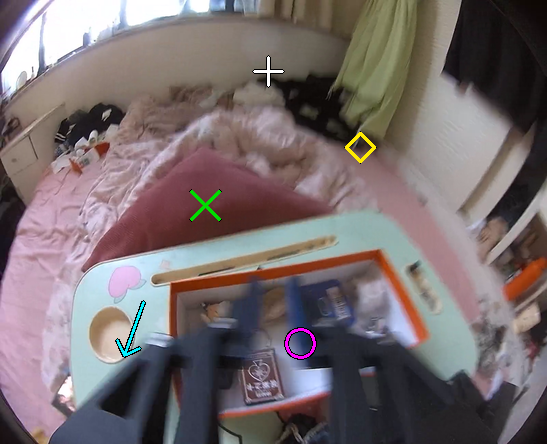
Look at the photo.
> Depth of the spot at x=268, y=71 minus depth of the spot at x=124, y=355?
0.841 m
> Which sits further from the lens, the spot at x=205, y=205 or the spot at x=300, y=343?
the spot at x=205, y=205
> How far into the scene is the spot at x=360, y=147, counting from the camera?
1.034 m
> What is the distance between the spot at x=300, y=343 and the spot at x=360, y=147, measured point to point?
1.186 m
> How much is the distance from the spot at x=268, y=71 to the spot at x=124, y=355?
1.411 m
